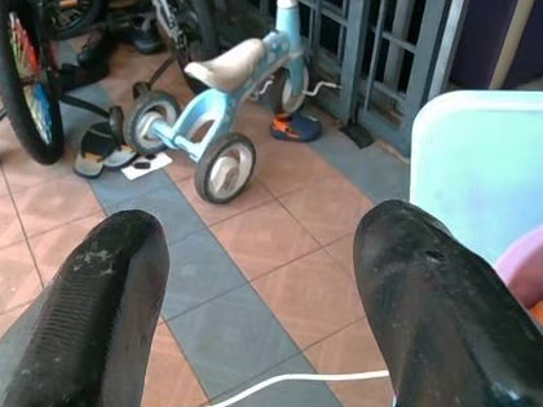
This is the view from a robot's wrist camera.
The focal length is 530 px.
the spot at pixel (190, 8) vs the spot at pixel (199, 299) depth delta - 34.0 cm
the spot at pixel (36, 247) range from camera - 111.8 cm
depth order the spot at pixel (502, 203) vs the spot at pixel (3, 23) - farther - the spot at pixel (3, 23)
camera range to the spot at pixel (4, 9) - 111.1 cm
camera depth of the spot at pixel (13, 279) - 105.7 cm
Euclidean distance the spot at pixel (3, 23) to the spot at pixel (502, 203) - 108.1 cm
